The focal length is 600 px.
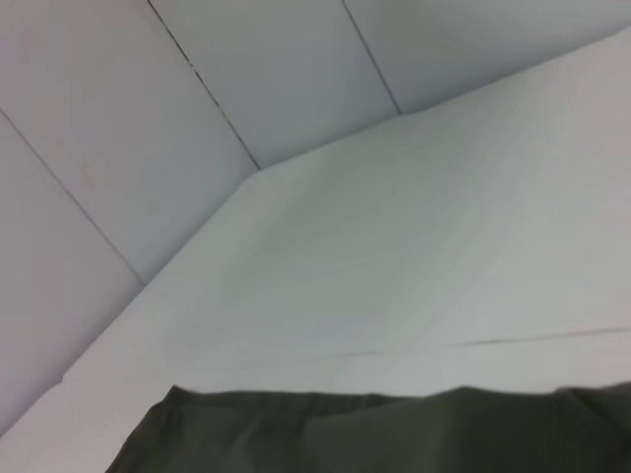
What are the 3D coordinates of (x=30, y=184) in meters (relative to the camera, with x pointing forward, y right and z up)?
(0.943, -0.455, 0.086)

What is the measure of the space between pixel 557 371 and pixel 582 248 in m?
0.130

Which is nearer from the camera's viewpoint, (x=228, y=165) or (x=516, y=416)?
(x=516, y=416)

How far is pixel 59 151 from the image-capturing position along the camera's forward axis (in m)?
0.987

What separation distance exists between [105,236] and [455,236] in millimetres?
659

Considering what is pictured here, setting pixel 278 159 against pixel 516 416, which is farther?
pixel 278 159

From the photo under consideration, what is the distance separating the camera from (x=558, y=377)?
0.390 meters

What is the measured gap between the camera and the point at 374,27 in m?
0.963

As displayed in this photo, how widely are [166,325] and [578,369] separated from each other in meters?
0.603

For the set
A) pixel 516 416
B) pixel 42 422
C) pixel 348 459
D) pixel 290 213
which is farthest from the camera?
pixel 290 213

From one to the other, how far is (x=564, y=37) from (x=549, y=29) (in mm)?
24

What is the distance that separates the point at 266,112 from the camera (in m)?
1.188

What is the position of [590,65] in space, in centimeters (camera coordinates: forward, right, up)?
(77.6, 34.6, 22.4)

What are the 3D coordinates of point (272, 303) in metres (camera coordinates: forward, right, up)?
(0.714, -0.058, -0.076)

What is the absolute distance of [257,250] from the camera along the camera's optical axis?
2.931 feet

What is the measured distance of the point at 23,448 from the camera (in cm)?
77.2

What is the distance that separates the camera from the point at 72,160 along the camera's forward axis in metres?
1.002

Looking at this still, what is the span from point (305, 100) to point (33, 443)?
2.350 ft

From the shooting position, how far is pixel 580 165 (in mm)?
589

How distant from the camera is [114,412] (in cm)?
71.1

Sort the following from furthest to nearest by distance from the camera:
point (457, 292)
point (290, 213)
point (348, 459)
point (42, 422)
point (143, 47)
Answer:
point (143, 47)
point (290, 213)
point (42, 422)
point (457, 292)
point (348, 459)

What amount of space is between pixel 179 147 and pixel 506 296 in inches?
32.85

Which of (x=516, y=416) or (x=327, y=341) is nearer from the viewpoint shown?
(x=516, y=416)
